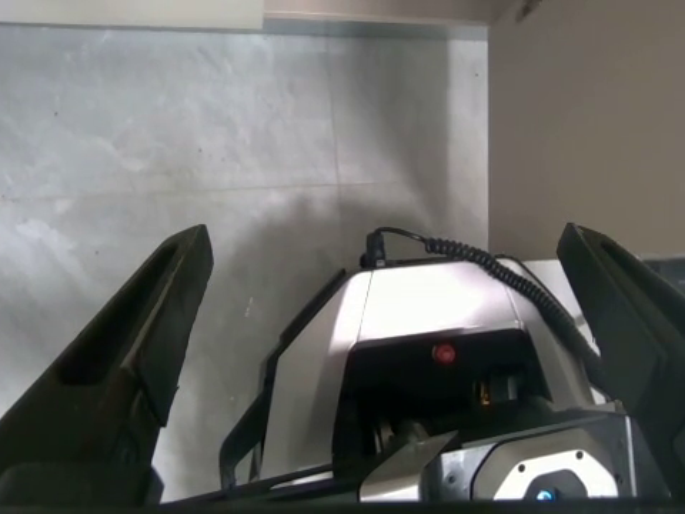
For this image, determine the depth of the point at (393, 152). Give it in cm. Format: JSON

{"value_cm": 87.1}

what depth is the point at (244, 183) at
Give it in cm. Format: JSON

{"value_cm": 81.0}

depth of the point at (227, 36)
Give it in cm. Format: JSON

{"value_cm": 81.0}

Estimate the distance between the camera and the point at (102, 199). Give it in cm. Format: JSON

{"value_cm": 76.1}

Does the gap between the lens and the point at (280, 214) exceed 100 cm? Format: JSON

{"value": false}

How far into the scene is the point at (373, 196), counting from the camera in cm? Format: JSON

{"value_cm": 85.9}

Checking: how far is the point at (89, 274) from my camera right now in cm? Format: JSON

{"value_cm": 75.4}

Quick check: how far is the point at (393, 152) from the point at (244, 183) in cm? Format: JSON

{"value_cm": 27.9}

